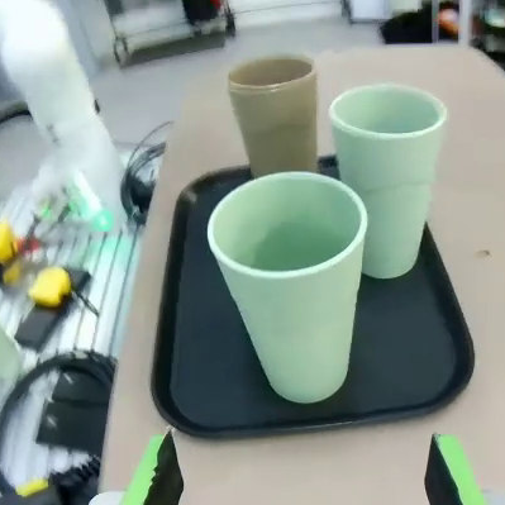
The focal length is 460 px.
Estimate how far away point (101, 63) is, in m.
3.233
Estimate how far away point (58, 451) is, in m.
0.488
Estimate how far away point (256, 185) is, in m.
0.266
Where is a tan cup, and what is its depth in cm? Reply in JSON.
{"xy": [272, 90], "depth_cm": 35.4}
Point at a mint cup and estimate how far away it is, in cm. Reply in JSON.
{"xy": [286, 232], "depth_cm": 29.5}
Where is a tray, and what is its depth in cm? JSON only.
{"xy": [413, 349], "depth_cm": 36.6}
